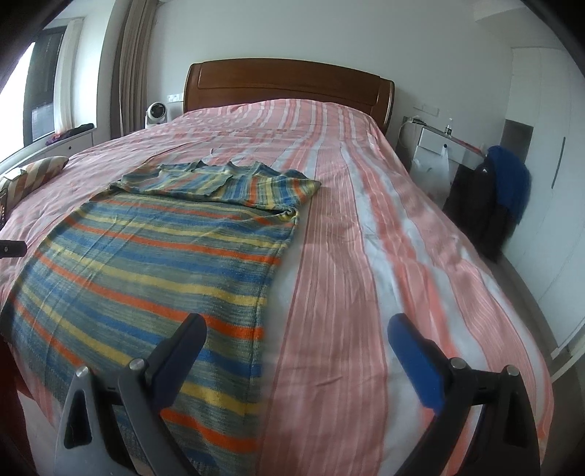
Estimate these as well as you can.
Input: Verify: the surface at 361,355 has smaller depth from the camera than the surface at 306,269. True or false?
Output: True
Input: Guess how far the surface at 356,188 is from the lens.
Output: Approximately 0.440 m
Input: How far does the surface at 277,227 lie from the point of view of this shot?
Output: Approximately 0.278 m
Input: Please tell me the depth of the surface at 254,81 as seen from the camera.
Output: Approximately 1.446 m
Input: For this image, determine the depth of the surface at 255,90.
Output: Approximately 1.482 m
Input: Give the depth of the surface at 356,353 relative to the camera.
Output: Approximately 0.157 m
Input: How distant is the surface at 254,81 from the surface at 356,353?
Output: Approximately 2.002 m
